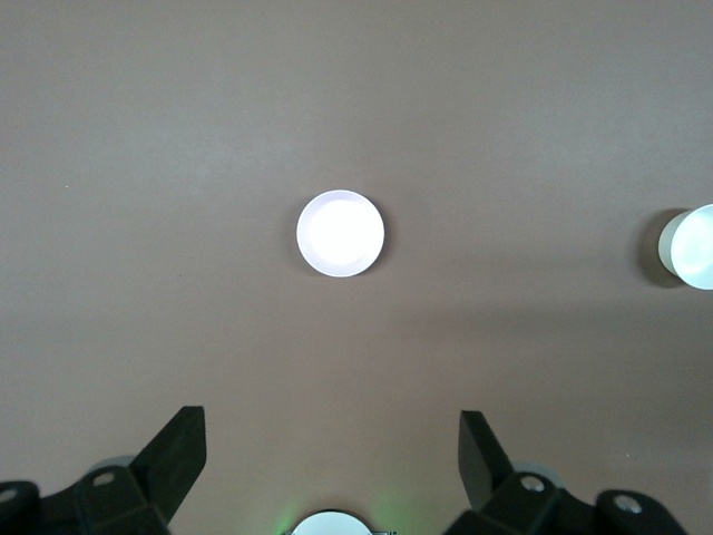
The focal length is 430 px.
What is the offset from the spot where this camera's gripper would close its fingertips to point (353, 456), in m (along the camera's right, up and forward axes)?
(0.000, -0.233, 0.525)

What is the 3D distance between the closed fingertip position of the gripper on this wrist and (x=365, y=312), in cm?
49.0

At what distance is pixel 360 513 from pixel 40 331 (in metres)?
0.583

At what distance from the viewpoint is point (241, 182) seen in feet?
2.055

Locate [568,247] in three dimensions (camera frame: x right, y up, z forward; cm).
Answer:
(30.8, 3.6, 63.5)

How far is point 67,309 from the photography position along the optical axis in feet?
2.157

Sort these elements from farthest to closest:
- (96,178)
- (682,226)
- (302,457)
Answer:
(302,457) → (96,178) → (682,226)

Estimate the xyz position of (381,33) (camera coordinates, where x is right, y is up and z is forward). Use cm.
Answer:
(3.0, 32.9, 59.2)

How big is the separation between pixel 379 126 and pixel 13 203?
0.550 metres

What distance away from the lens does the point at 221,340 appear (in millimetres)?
663

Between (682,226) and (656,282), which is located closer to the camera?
(682,226)

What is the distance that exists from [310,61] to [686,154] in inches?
21.71

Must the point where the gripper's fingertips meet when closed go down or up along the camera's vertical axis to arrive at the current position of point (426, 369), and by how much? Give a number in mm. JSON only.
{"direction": "down", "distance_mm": 87}

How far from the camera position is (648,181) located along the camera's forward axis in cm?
61.9

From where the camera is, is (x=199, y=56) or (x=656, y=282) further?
(x=656, y=282)

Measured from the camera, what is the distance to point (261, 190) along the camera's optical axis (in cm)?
62.8

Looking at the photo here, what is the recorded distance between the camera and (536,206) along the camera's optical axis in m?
0.626

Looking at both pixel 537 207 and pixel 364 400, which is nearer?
pixel 537 207

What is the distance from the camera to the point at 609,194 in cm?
62.2

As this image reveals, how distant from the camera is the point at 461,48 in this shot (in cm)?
59.4

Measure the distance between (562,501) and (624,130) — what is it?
0.656 metres

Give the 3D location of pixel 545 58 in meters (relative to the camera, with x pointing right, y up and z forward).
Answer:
(0.257, 0.297, 0.595)

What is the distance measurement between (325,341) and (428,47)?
44.7 cm

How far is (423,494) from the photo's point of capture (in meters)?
0.699

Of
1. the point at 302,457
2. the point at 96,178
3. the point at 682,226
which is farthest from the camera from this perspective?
the point at 302,457

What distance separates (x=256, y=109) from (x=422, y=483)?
0.629 meters

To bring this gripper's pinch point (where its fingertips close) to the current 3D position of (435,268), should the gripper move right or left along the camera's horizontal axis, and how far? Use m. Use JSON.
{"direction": "right", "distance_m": 0.122}
